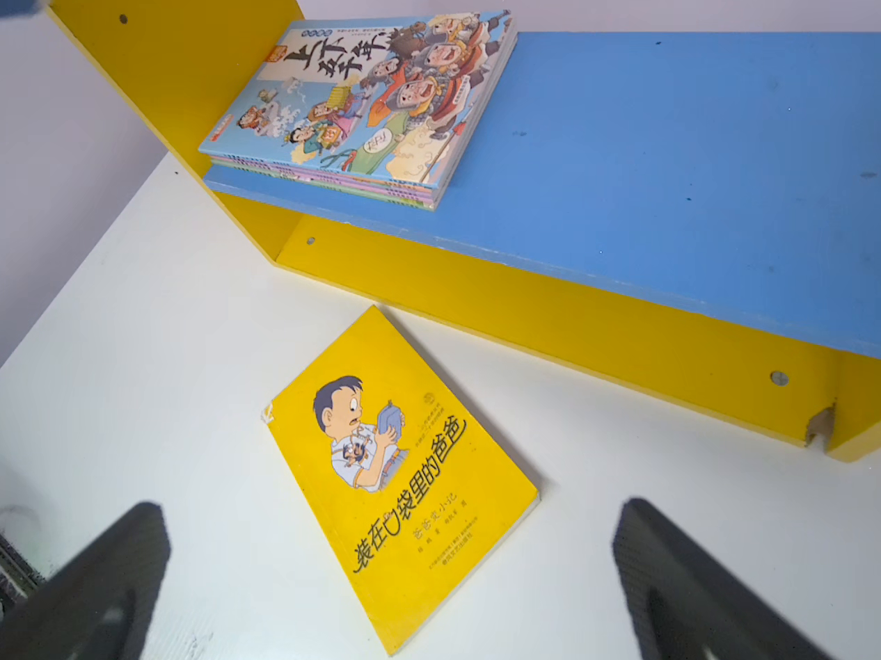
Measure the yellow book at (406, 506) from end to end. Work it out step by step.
Real span ≈ 20.8 cm
Opposite edges: (295, 381), (467, 576)
Span in pixels = √((467 - 295)² + (576 - 381)²) = 260 px
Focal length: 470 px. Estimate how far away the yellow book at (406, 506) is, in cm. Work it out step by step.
Depth = focal length × real span / span in pixels = 470 × 20.8 / 260 = 37.6 cm
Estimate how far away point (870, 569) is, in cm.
27.0
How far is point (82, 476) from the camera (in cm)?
47.9
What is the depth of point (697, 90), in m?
0.30
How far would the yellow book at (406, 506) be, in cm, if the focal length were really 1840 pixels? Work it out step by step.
Depth = focal length × real span / span in pixels = 1840 × 20.8 / 260 = 147.2 cm
